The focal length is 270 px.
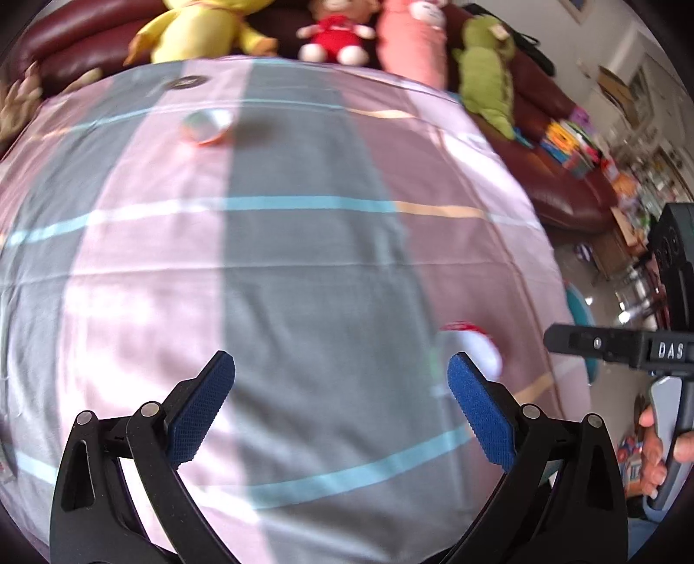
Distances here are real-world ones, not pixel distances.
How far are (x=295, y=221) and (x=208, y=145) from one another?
13.8 centimetres

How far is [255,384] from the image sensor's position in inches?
5.55

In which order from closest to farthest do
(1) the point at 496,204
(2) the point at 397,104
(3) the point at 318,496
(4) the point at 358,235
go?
1. (3) the point at 318,496
2. (4) the point at 358,235
3. (1) the point at 496,204
4. (2) the point at 397,104

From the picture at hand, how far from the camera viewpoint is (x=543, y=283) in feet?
0.869

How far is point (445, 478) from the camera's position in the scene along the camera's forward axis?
0.451 feet

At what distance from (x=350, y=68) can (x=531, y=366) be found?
1.902 feet

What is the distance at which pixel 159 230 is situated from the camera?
168mm

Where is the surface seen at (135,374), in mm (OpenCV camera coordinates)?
(-123, 55, 119)

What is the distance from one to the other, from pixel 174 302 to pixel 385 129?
0.340 m

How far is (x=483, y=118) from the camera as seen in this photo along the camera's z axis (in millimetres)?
726

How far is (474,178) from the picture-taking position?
1.093ft

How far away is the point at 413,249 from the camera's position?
227 millimetres

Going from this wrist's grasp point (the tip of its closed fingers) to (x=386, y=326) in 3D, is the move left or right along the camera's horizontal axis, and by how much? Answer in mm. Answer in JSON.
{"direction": "right", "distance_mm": 33}

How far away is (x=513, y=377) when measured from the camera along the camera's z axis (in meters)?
0.190

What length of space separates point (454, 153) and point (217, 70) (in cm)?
44.6

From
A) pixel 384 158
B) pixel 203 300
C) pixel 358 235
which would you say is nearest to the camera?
pixel 203 300

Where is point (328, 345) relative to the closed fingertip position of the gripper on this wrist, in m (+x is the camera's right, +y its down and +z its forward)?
(-0.007, 0.005, 0.034)

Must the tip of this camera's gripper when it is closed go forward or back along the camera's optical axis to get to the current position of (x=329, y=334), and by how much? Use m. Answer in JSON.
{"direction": "forward", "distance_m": 0.038}

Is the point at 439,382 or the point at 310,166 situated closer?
the point at 439,382

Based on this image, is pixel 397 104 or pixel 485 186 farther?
pixel 397 104

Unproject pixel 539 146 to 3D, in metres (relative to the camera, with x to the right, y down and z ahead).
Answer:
(1.118, -0.760, 1.029)

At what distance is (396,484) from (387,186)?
0.864ft

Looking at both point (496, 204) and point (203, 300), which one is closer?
point (203, 300)

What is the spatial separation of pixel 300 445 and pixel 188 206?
0.630 ft

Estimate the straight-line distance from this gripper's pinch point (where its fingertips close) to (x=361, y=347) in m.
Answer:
0.043

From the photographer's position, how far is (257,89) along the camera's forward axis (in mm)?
316

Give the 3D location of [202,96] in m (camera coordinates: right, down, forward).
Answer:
(-0.198, -0.270, 0.279)
